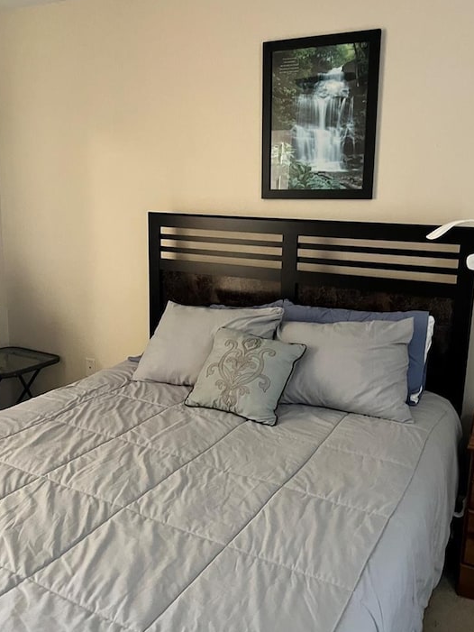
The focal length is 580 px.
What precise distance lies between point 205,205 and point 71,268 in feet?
3.24

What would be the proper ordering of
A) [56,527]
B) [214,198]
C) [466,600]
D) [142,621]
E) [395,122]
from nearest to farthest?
[142,621]
[56,527]
[466,600]
[395,122]
[214,198]

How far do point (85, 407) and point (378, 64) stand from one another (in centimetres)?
186

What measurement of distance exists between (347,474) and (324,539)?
0.36 meters

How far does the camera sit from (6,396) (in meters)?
3.69

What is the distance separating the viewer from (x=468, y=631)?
1930 mm

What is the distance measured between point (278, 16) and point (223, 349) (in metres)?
1.52

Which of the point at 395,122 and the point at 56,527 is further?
the point at 395,122

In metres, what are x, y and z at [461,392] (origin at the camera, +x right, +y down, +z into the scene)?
(0.95, 0.32, 2.40)

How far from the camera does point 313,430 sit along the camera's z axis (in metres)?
2.05

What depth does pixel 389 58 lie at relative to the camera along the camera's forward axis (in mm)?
2429

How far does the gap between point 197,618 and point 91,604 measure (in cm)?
23

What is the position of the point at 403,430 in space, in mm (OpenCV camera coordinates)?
(592, 407, 2035)

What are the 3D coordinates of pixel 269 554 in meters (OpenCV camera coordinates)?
(0.08, 0.56, 1.34)

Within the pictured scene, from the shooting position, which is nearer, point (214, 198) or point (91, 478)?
point (91, 478)

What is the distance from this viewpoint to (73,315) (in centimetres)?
350

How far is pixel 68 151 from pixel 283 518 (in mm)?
2575

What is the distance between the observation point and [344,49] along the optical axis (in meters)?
2.49

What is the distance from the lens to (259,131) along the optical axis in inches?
109

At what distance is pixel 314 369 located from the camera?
2.26m

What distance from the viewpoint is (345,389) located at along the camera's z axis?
219 centimetres

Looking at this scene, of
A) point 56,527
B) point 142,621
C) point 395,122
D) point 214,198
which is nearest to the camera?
point 142,621

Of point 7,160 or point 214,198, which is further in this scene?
point 7,160
